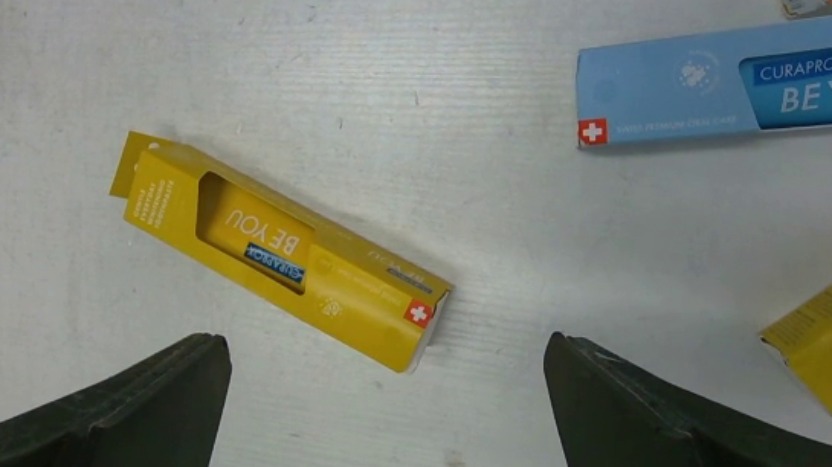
The blue carton seen at (809, 70) lies, in relation to the yellow carton seen at (371, 299), on the right side of it in the image.
The vertical direction in the picture that takes the yellow carton seen at (371, 299) to the blue carton seen at (809, 70) is up.
